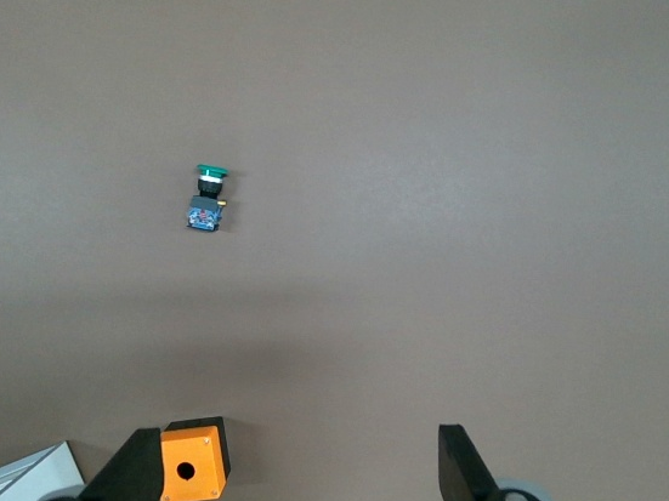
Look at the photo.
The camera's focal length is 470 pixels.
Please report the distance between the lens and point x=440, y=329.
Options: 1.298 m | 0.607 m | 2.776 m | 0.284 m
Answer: 0.607 m
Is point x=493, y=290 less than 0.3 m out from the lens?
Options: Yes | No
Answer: No
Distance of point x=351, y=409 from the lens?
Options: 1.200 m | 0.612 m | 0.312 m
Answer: 0.612 m
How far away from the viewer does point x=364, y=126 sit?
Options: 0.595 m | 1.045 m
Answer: 0.595 m
